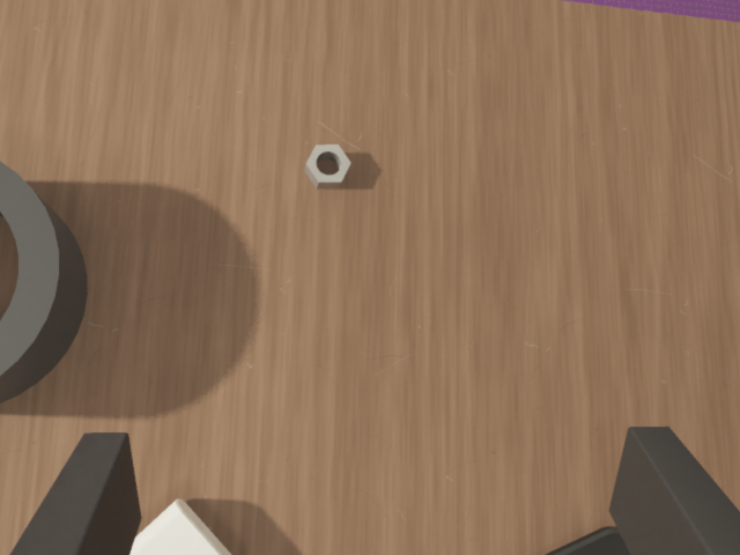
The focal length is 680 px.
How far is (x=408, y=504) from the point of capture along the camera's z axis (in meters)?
0.317

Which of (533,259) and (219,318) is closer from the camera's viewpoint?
(219,318)

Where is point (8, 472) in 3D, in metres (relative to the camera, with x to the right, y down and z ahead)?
(-0.156, 0.084, 0.291)

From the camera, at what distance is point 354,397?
12.71 inches

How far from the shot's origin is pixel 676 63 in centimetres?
39.1

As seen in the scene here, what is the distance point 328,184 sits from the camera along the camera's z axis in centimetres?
33.4

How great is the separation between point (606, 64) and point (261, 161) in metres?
0.200

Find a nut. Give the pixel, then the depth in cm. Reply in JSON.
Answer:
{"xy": [331, 155], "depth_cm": 33.8}

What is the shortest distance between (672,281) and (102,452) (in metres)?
0.325

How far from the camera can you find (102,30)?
337 mm

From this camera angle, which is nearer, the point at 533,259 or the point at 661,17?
the point at 533,259

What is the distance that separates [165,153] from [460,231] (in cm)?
15.1

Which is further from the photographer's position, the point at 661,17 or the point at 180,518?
the point at 661,17

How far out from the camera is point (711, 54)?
39.6 centimetres

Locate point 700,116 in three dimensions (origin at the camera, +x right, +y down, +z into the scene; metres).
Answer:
(0.185, -0.091, 0.386)

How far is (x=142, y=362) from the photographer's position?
0.310 metres

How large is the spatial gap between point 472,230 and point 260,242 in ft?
0.352

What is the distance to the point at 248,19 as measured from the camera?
1.154 feet
